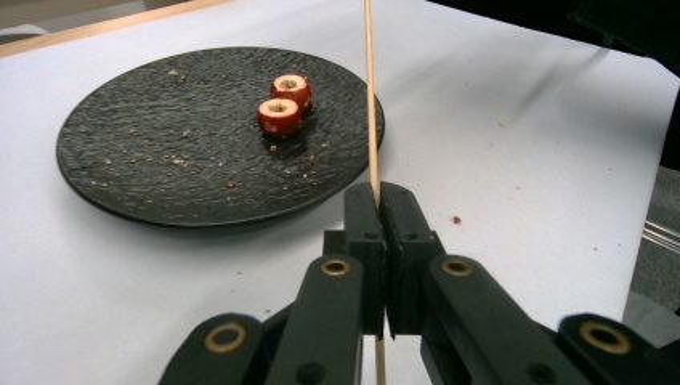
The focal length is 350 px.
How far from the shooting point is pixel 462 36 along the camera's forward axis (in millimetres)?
419

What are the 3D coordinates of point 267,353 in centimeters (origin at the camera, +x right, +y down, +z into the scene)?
(-1.2, 2.7, 5.9)

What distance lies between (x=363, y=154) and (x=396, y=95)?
0.121 metres

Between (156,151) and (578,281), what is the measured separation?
0.257 meters

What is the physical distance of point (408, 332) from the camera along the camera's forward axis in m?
0.080

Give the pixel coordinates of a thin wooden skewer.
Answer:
(369, 89)

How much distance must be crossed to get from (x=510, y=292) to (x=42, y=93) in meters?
0.370

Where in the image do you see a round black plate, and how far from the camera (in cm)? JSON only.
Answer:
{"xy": [161, 161], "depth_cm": 21.6}

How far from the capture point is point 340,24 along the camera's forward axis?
427mm

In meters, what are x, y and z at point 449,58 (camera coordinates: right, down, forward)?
(0.118, -0.144, 0.373)

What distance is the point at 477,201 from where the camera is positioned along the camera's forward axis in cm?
22.2

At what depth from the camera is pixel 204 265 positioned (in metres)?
0.179

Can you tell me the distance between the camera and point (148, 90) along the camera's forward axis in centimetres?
26.3

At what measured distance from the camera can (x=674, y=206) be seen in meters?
1.128

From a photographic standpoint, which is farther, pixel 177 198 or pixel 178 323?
pixel 177 198

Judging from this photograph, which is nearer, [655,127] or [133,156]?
[133,156]

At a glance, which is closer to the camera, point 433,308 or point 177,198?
point 433,308

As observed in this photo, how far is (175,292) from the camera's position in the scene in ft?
0.549

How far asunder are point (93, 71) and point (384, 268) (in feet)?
1.154
